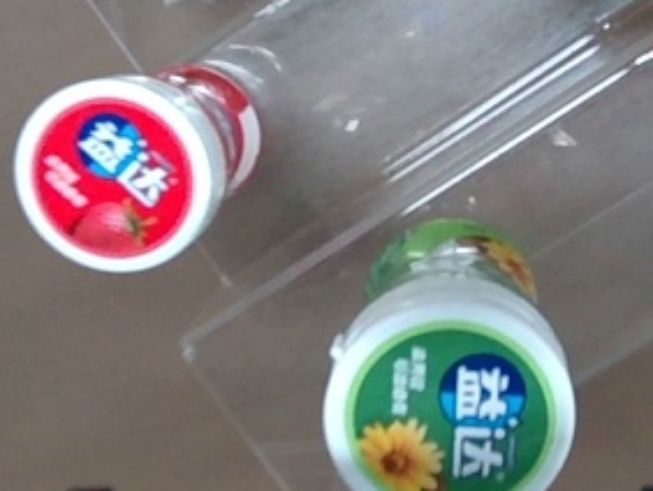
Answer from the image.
> what is distance of the point at (105, 242) to the camera
Answer in inches.
The depth is 10.2 inches.
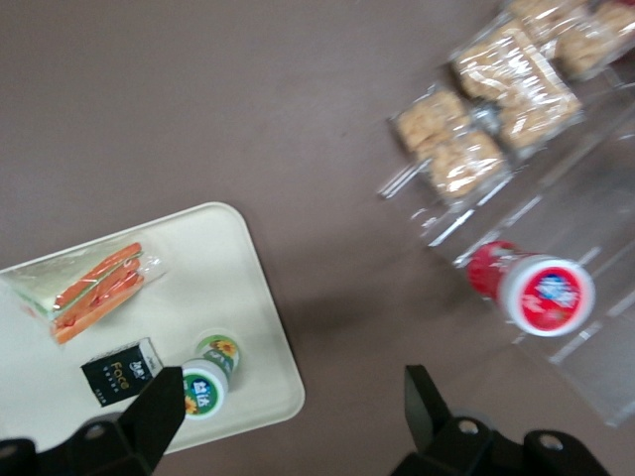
> what is distance of the point at (456, 107) to the camera
Answer in inches.
The depth is 14.3 inches.
